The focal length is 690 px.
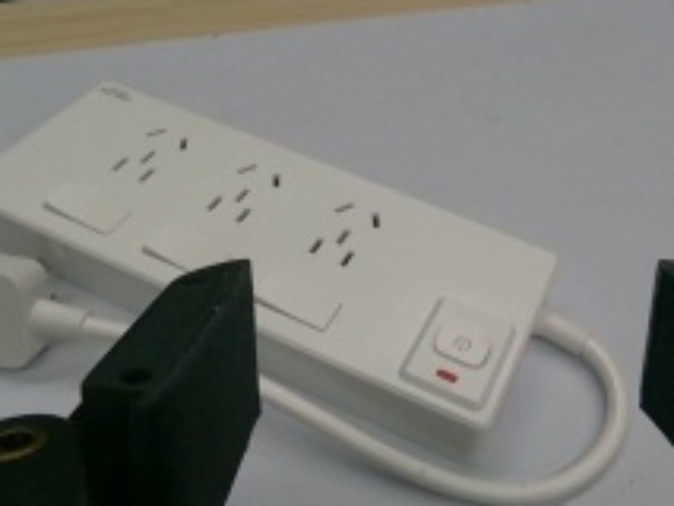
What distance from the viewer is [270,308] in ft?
0.76

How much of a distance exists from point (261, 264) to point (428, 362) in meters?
0.07

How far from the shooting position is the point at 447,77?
1.225 ft

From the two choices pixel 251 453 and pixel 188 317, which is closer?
pixel 188 317

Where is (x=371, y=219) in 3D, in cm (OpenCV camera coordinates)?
(1.4, -1.2, 26.4)

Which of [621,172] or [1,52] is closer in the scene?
[621,172]

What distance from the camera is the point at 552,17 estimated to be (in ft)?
1.39

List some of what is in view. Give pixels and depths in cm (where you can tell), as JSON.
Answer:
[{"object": "power strip", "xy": [261, 251]}, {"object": "switch", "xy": [457, 352], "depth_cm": 21.9}]

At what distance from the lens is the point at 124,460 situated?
0.245 feet

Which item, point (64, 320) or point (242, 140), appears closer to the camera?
point (64, 320)

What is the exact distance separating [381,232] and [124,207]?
0.10 metres

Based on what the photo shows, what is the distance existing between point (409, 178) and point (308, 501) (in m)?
0.16

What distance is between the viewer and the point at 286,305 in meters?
0.23

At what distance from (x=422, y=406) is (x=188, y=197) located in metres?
0.12

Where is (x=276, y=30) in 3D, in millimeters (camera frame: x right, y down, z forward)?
(-32, -124, 398)

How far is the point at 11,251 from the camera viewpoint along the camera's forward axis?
274 mm

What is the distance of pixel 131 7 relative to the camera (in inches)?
17.72

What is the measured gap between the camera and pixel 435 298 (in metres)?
0.24
